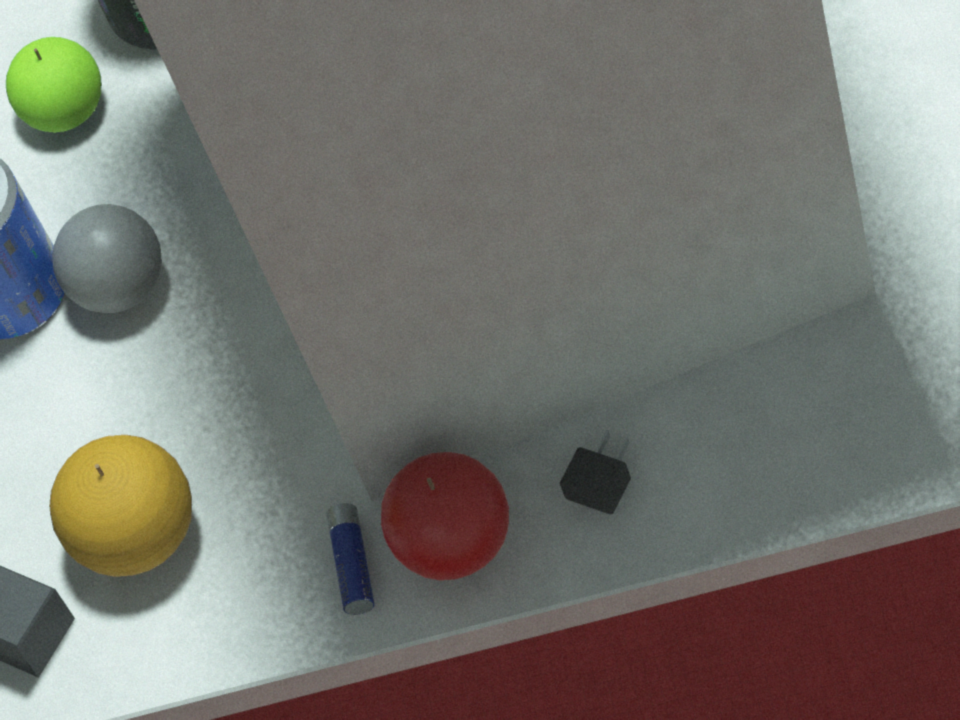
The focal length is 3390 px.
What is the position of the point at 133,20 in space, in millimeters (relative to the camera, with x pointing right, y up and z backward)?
(-221, 216, -2161)

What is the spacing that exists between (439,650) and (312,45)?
1.472 feet

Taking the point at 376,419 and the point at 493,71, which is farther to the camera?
the point at 376,419

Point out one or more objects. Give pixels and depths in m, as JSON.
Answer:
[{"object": "battery", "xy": [350, 559], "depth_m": 1.953}]

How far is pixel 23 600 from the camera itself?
1954 mm

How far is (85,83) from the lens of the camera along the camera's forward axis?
2.139 meters

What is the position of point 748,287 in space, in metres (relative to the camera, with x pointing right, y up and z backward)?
(0.154, 0.042, -1.944)

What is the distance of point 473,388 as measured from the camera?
6.335 ft

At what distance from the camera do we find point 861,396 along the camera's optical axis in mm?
1962

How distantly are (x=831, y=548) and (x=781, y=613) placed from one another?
92.6cm

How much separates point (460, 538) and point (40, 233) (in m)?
0.350

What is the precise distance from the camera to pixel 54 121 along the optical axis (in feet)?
7.026

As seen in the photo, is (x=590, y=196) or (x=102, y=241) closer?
(x=590, y=196)

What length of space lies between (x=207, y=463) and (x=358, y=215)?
314mm

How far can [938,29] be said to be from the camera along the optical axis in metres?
2.081

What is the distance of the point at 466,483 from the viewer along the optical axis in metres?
1.910

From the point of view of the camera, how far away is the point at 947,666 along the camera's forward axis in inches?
110.07

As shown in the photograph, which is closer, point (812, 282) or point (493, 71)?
point (493, 71)
